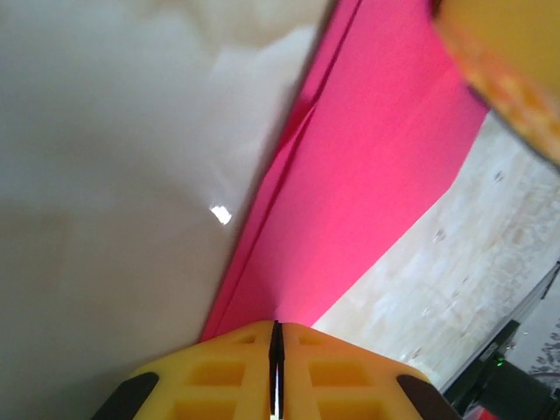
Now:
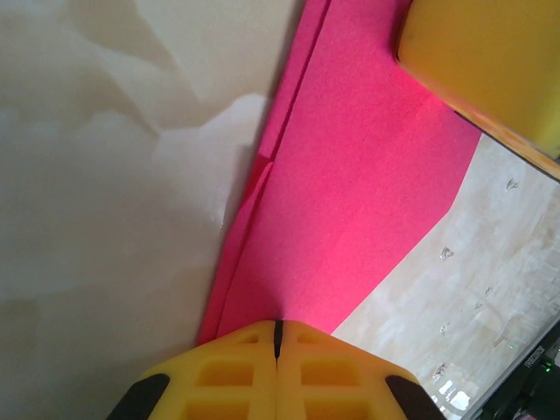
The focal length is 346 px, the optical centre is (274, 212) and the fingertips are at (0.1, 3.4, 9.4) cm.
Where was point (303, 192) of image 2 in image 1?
[333, 146]
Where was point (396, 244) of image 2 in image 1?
[401, 217]
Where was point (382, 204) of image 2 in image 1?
[396, 172]
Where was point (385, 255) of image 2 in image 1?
[389, 229]
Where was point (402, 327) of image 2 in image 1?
[393, 306]
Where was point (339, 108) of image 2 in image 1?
[377, 62]
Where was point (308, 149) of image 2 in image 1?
[345, 98]
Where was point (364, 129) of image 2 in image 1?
[394, 91]
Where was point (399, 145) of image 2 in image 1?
[419, 112]
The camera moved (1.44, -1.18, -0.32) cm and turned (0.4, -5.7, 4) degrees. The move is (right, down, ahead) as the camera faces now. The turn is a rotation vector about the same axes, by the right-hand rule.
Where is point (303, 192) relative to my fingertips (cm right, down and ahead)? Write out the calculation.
In image 1: (333, 146)
Lens distortion: small
Corrected for the turn = (333, 146) rotated by (-0.4, 5.7, -4) degrees = (364, 142)
Disparity in x = 364 − 303 = 61 px
Pixels from centre = 364 − 274 = 90 px
Depth = (focal length × move right − pixels from centre × move ahead) / disparity = (346 × 1.44 − 90 × (-0.32)) / 61 = (498.24 − (-28.8)) / 61 = 527.04 / 61 = 8.6 cm
Right of the camera = (x − centre x) × depth / focal length = (303 − 274) × 8.6 / 346 = 0.7 cm
Down from the camera = (y − centre y) × depth / focal length = (192 − 212) × 8.6 / 346 = -0.5 cm
From the fingertips = (right, down, depth) − fingertips = (0.7, -0.5, 8.6) − (0.1, 3.4, 9.4) = (0.6, -3.9, -0.8) cm
If I closed now, would that point be between the fingertips? no
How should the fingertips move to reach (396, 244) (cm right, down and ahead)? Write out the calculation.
In image 1: (401, 217)
Lens distortion: small
Corrected for the turn = (401, 217) rotated by (-0.4, 5.7, -4) degrees = (442, 209)
Disparity in x = 442 − 396 = 46 px
Pixels from centre = 442 − 274 = 168 px
Depth = (focal length × move right − pixels from centre × move ahead) / disparity = (346 × 1.44 − 168 × (-0.32)) / 46 = (498.24 − (-53.76)) / 46 = 552 / 46 = 12.0 cm
Right of the camera = (x − centre x) × depth / focal length = (396 − 274) × 12.0 / 346 = 4.2 cm
Down from the camera = (y − centre y) × depth / focal length = (244 − 212) × 12.0 / 346 = 1.1 cm
From the fingertips = (right, down, depth) − fingertips = (4.2, 1.1, 12.0) − (0.1, 3.4, 9.4) = (4.1, -2.3, 2.6) cm
If I closed now, would that point be between the fingertips? no
